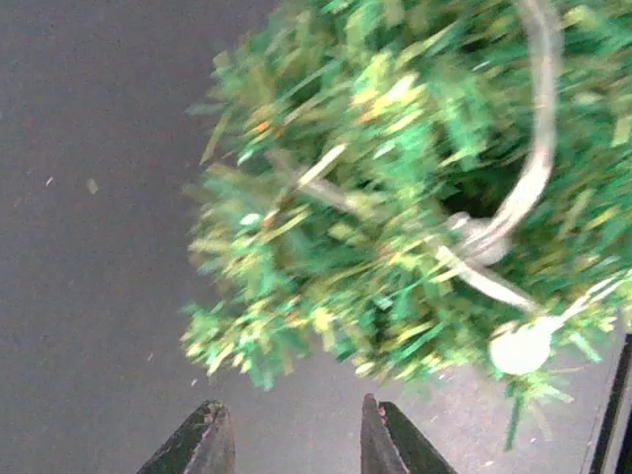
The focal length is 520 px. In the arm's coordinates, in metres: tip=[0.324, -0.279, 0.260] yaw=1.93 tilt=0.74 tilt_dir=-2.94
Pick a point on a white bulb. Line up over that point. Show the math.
White bulb: pixel (520, 350)
Where the gripper would land: (250, 408)
Gap right in the picture ≈ 0.070 m
Gap up in the picture ≈ 0.020 m
Picture right, in the arm's axes = (cos(yaw), sin(yaw)) = (cos(1.93), sin(1.93)) = (-0.352, 0.936)
Picture up, in the arm's axes = (-sin(yaw), cos(yaw)) = (-0.936, -0.352)
Move = gap right × picture right + gap up × picture up = 0.070 × (-0.352, 0.936) + 0.020 × (-0.936, -0.352) = (-0.043, 0.058) m
Goal = tip + move = (0.324, -0.279) + (-0.043, 0.058) = (0.281, -0.221) m
Distance to move = √((-0.043)² + 0.058²) = 0.072 m
Lined up already (within 0.02 m)? 0.072 ≥ 0.02, so no
